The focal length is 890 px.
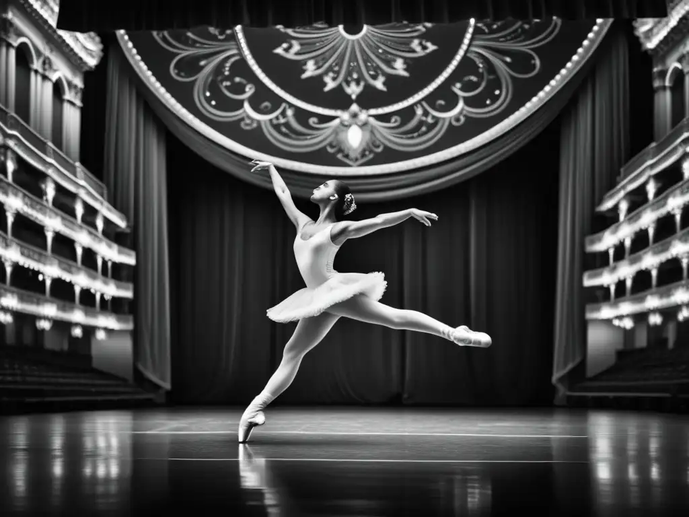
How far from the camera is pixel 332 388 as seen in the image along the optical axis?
1104 centimetres

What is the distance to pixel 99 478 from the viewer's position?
2404mm

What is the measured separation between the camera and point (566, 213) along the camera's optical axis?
1026cm

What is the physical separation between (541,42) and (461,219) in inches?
98.2

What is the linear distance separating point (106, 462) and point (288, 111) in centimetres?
772

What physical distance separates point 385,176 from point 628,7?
17.1ft

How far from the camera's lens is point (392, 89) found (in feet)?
33.3

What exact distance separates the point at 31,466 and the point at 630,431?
10.5ft

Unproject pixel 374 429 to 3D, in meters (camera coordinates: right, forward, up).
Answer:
(0.17, 5.16, -0.99)

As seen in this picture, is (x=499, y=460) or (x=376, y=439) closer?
(x=499, y=460)

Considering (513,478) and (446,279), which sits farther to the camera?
(446,279)

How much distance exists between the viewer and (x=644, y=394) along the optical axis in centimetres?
782

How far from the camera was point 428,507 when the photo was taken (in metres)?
1.93

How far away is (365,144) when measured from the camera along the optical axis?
1031 centimetres

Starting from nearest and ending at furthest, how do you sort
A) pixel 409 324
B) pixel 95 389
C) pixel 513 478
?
pixel 513 478, pixel 409 324, pixel 95 389

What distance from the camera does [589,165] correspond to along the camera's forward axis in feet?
32.8

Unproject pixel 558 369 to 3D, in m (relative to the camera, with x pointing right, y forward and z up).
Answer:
(2.40, 10.02, -1.24)

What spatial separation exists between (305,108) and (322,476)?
8.07 meters

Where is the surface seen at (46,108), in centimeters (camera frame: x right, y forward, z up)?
(-297, 891, 150)

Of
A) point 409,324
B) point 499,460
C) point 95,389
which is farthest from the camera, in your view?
point 95,389

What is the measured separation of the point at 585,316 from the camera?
32.2 ft

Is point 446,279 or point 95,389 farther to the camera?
point 446,279

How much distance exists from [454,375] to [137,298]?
3895 millimetres
